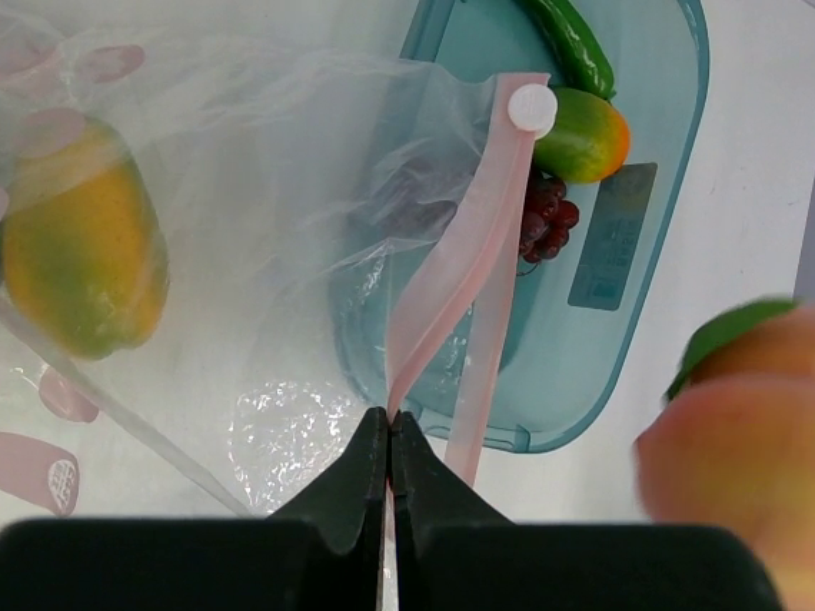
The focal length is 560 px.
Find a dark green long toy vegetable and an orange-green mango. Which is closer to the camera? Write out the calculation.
Dark green long toy vegetable: at (571, 43), depth ≈ 42.7 cm
Orange-green mango: at (85, 258), depth ≈ 28.6 cm
Compare the depths: 28.6 < 42.7
Closer to the camera: orange-green mango
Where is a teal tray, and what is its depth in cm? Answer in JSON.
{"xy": [635, 286], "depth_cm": 43.8}
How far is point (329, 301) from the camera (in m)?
0.380
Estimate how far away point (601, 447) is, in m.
0.572
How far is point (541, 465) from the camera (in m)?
0.528
